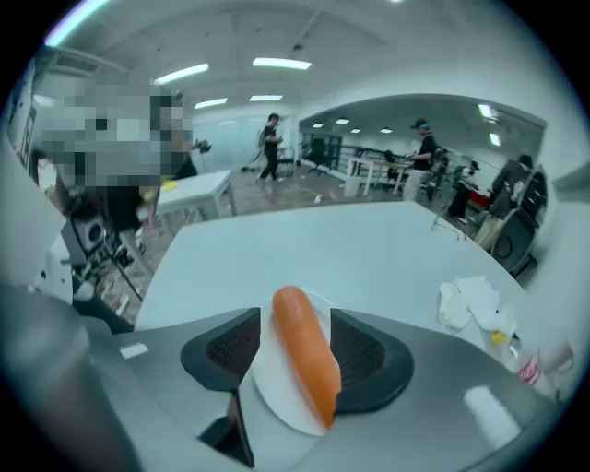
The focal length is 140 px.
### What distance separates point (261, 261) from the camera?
0.262m from the camera.

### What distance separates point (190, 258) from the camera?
0.259m from the camera.

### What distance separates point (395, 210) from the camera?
0.461m from the camera.

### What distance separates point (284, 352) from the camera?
0.137m from the camera.

